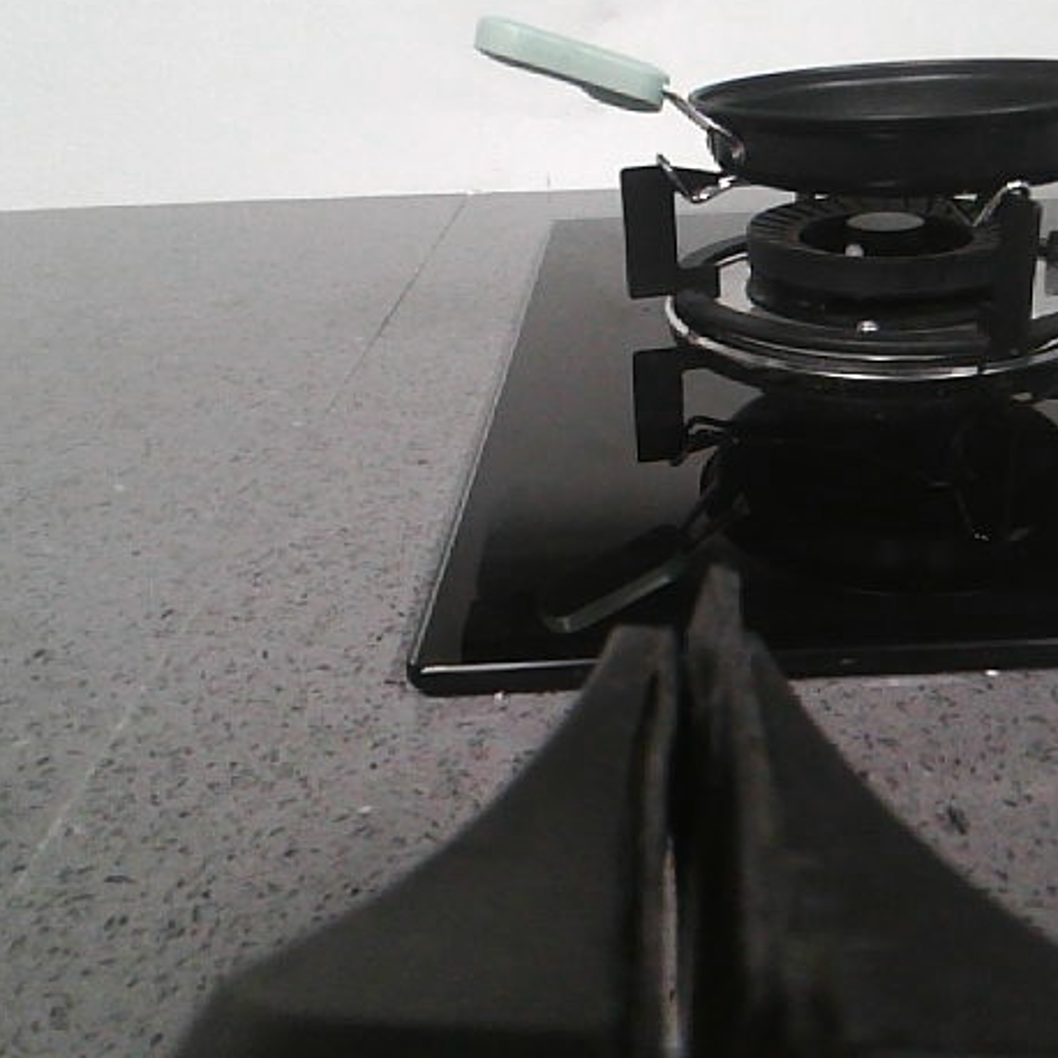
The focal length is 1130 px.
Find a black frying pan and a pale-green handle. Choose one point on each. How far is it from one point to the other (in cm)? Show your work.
Black frying pan: pixel (1031, 132), depth ≈ 35.1 cm
Pale-green handle: pixel (627, 82), depth ≈ 37.8 cm
Offset across the image ≈ 12.9 cm
Depth offset = 37.8 - 35.1 = 2.7 cm
Straight-line distance = √(offset across the image² + depth offset²) = √(12.9² + 2.7²) = 13.2 cm
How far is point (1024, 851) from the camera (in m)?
0.20
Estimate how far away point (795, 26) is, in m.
0.67
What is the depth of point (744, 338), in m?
0.40
